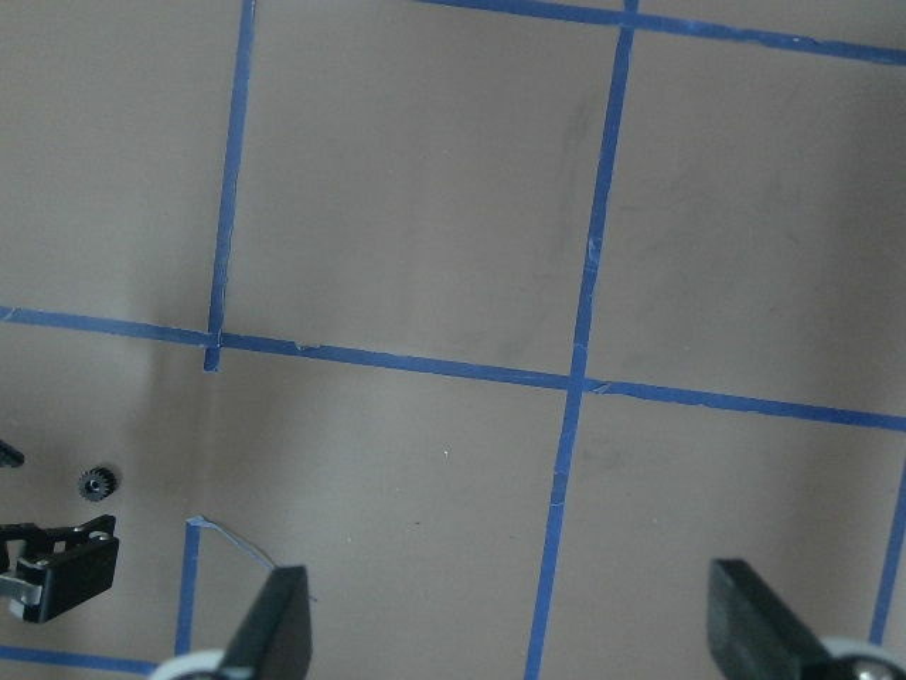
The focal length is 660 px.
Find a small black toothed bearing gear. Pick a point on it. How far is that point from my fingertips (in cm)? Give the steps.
Where the fingertips would meet: at (504, 577), depth ≈ 16.0 cm
Small black toothed bearing gear: at (95, 482), depth ≈ 44.7 cm
Ahead = object depth - fingertip depth = 44.7 - 16.0 = 28.7 cm
Right of the fingertips ≈ -25.7 cm
Down from the fingertips ≈ 3.9 cm
Total distance = √(ahead² + right² + down²) = √(28.7² + (-25.7)² + 3.9²) = 38.7 cm
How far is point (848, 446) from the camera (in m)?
0.450
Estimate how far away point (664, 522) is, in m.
0.455
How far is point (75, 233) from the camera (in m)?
0.435
